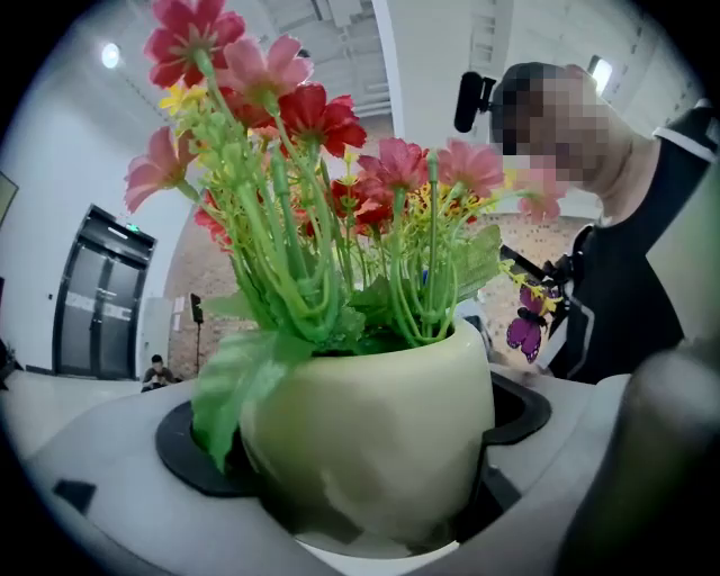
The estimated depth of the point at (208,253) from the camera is 246.4 centimeters.
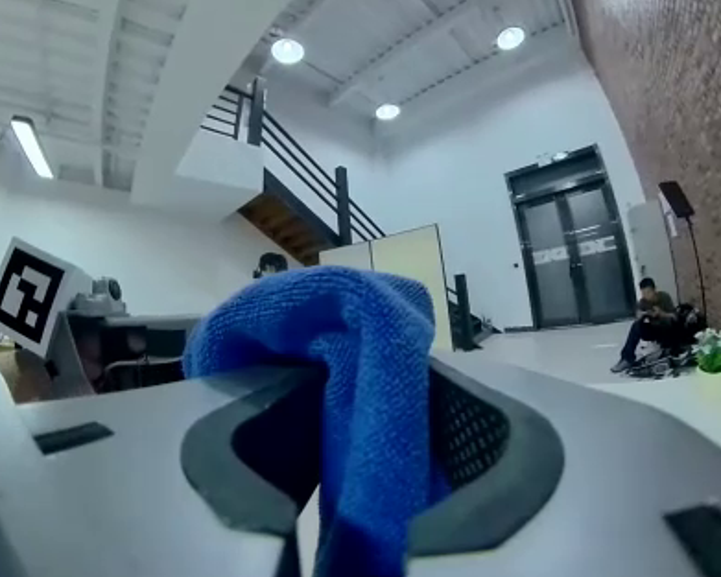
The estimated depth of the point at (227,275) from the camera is 430.6 centimeters.
